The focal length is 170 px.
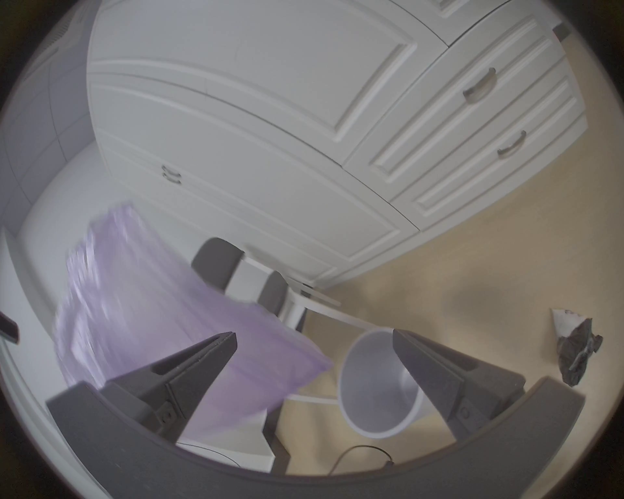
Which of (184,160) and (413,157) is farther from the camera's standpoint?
(184,160)

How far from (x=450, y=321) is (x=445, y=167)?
425mm

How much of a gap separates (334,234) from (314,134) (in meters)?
0.38

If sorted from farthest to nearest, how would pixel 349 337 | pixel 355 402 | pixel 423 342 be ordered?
pixel 349 337
pixel 355 402
pixel 423 342

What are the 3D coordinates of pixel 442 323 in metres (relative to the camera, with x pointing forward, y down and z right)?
(0.394, 0.215, 0.384)

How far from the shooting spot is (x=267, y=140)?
0.41m

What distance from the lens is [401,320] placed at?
529 mm

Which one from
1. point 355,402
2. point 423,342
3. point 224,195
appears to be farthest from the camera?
point 224,195

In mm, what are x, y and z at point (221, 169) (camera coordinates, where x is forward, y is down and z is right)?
(515, -288, -322)

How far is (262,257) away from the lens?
0.98 m

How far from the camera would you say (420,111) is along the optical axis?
0.851 ft

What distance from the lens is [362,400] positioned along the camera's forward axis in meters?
0.32

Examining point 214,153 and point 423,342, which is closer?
point 423,342

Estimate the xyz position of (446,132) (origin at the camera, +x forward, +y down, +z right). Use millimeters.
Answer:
(271, -273, 312)

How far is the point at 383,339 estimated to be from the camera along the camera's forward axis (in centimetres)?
35.5

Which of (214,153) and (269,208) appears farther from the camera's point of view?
(269,208)

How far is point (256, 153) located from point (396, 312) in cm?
72.4

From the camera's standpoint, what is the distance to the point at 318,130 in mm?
364

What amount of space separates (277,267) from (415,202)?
0.83 meters

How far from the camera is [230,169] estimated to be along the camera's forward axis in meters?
0.51

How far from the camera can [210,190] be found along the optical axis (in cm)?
60.9

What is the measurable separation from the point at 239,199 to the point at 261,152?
245mm

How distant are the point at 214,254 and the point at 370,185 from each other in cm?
70.1
